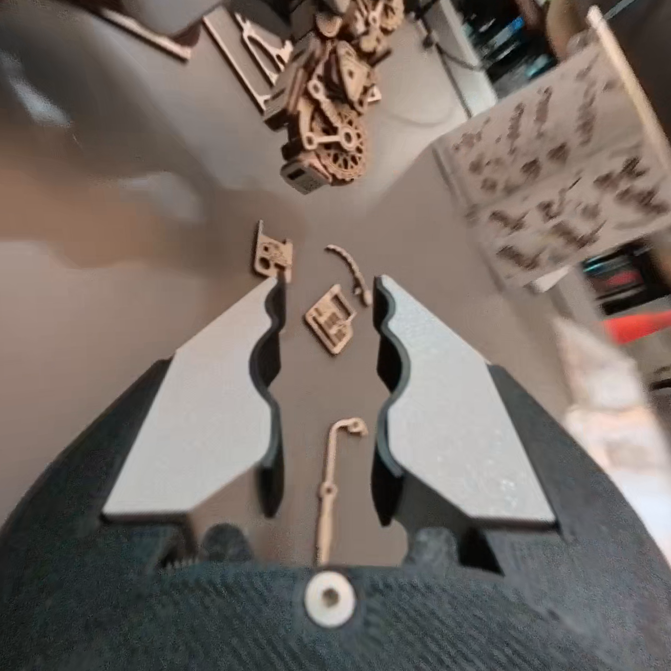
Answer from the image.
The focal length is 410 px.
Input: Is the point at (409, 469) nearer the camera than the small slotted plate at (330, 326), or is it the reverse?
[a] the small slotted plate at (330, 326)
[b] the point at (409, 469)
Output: [b] the point at (409, 469)
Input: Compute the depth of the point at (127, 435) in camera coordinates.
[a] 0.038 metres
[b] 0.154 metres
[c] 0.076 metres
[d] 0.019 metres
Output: [c] 0.076 metres
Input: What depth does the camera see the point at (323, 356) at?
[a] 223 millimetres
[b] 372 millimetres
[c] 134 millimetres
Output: [a] 223 millimetres
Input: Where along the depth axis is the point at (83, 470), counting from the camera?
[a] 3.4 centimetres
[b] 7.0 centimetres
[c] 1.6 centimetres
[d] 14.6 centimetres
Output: [b] 7.0 centimetres
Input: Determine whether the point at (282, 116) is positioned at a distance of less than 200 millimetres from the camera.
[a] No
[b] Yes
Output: [b] Yes
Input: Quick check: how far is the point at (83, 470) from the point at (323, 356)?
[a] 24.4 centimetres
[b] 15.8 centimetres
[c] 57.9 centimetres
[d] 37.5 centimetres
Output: [b] 15.8 centimetres
